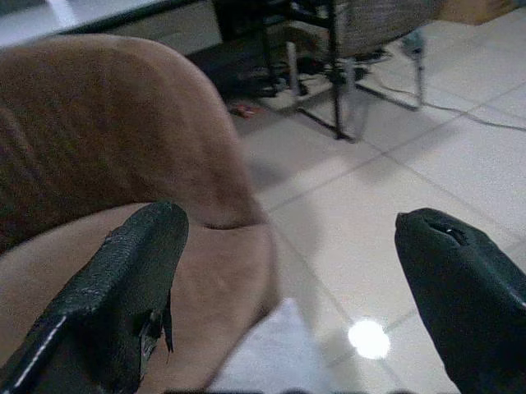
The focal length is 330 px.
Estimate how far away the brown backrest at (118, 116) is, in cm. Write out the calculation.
Real size: about 34.8 cm
Edge pixels: (110, 36), (128, 202)
Size in pixels = sqrt((128 - 110)^2 + (202 - 36)^2) = 167 px
Depth = focal length * real size / size in pixels = 330 * 34.8 / 167 = 68.8 cm
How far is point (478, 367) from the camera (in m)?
0.06
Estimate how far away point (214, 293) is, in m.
0.54
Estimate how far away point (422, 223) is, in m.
0.08
